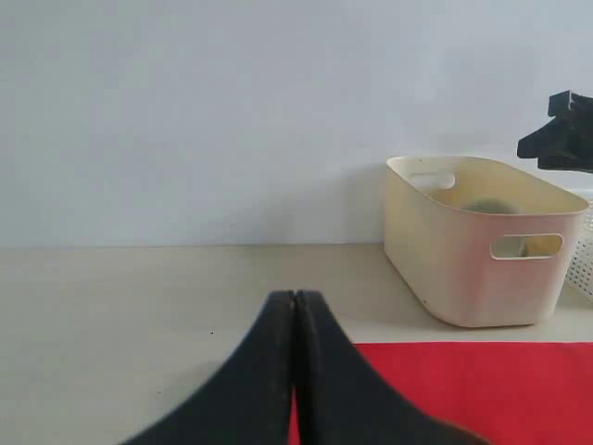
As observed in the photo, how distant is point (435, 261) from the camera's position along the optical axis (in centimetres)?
51.0

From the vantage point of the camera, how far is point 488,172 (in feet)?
2.12

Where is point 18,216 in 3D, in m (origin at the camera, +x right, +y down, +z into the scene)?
(-0.390, 0.021, 0.652)

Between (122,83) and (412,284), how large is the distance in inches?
17.79

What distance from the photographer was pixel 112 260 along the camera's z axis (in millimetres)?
643

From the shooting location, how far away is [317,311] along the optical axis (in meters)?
0.10

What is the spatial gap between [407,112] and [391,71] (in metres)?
0.06

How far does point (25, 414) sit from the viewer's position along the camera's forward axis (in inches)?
14.99

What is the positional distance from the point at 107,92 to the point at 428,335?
49.4 cm

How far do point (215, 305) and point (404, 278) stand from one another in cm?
24.7

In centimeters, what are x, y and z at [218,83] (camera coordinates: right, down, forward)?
(-10.1, -15.6, 60.4)

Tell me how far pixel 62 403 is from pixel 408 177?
0.50 metres

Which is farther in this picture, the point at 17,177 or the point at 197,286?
the point at 17,177

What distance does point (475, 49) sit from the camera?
2.009ft

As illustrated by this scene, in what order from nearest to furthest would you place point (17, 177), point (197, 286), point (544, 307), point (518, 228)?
point (518, 228) → point (544, 307) → point (197, 286) → point (17, 177)

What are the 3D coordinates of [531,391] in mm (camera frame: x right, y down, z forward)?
(208, 166, 404)

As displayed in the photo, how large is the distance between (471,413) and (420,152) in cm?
37.7

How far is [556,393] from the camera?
403 mm

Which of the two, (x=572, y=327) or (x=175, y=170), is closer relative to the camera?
(x=572, y=327)

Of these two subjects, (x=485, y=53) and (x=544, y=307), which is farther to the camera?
(x=485, y=53)

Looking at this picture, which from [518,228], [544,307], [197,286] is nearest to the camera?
[518,228]

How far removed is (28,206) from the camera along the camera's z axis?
2.125 ft

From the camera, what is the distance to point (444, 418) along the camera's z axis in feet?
1.22
